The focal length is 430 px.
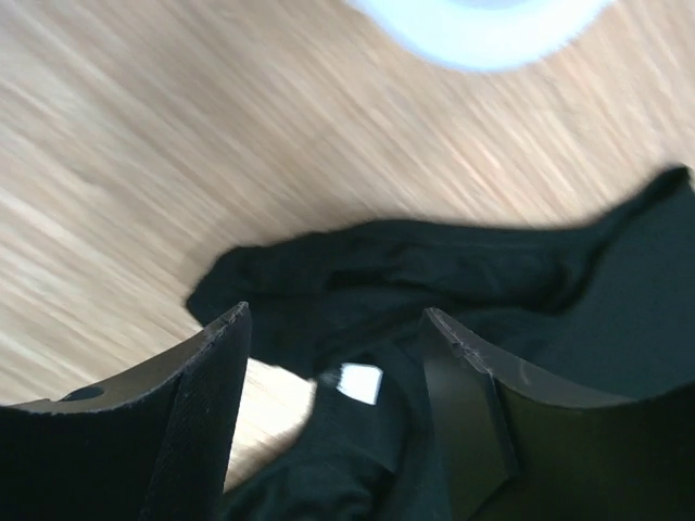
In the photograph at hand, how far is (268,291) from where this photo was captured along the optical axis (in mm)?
205

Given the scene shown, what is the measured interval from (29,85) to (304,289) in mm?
138

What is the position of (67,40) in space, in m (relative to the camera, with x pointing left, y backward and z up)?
(0.109, -0.164, 0.086)

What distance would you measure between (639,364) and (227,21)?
1.045 feet

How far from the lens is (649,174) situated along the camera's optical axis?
25.1cm

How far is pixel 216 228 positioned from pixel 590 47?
21.3 centimetres

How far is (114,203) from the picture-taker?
0.181m

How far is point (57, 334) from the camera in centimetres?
18.7

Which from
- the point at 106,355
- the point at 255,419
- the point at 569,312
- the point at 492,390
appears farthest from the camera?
the point at 569,312

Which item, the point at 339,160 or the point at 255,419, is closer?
the point at 339,160

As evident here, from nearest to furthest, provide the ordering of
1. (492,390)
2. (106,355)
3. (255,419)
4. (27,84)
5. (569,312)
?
(492,390), (27,84), (106,355), (255,419), (569,312)

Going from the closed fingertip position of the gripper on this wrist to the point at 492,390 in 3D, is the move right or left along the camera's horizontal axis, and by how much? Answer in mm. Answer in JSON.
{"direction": "right", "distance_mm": 31}

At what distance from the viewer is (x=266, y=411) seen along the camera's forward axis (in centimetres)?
22.3

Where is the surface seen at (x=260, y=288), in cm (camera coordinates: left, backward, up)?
(4.2, -20.3, -1.2)

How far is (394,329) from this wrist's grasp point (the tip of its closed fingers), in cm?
8.2

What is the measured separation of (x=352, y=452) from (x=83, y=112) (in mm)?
212

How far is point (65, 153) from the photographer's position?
0.564 feet

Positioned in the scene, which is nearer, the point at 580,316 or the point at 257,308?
the point at 257,308

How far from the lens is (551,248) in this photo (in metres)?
0.242

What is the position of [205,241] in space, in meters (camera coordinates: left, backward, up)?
(0.065, -0.194, 0.010)

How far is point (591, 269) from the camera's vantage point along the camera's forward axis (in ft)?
0.832

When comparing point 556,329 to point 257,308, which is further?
point 556,329

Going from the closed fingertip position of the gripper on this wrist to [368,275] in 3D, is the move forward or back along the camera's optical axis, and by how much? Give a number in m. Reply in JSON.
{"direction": "forward", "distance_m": 0.067}

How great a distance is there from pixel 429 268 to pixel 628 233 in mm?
131

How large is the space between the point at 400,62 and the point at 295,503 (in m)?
0.238

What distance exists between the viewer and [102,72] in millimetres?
169

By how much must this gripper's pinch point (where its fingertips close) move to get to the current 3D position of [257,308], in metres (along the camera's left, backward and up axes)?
(0.040, -0.054, -0.004)
